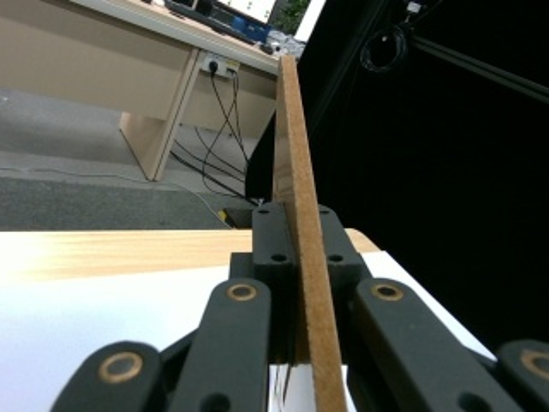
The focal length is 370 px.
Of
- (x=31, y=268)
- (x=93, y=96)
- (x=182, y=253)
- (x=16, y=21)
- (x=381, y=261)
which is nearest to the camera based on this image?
(x=31, y=268)

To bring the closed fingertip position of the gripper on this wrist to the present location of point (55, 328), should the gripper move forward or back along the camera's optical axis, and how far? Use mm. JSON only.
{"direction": "forward", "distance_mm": 165}

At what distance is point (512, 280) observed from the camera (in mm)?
1172

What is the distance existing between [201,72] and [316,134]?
1.865 feet

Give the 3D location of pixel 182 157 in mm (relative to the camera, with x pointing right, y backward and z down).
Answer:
(-546, -2191, -291)

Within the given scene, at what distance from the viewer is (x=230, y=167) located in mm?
2370

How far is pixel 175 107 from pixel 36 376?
1512 millimetres

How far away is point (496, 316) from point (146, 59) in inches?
60.98

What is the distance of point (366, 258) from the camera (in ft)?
2.02

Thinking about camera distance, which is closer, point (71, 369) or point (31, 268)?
point (71, 369)

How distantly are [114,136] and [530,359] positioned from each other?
7.255ft

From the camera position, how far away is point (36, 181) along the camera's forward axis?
4.676 ft

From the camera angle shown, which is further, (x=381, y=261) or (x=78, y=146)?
(x=78, y=146)

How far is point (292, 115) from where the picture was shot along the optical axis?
0.11 m

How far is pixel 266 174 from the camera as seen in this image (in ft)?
5.70

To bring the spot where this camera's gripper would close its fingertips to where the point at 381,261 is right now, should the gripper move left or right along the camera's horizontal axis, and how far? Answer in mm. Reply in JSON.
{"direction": "right", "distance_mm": 173}

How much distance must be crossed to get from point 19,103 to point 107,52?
0.83 m

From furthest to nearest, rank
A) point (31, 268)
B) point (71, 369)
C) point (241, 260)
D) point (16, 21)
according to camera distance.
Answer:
point (16, 21) > point (31, 268) > point (71, 369) > point (241, 260)

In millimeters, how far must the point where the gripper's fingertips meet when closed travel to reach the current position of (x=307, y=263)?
39

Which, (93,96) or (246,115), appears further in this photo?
(246,115)

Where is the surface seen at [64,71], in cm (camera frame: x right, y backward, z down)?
(-77.8, -133.9, -49.9)

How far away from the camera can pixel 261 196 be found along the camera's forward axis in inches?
70.64

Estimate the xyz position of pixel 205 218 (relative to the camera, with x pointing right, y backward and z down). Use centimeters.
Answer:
(-32.9, -175.1, 6.0)

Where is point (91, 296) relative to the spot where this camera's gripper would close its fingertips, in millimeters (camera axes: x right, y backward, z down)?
(-165, -204, 71)

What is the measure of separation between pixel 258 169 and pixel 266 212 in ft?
5.36

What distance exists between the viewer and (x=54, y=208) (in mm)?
1344

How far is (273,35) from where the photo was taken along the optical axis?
6.682 ft
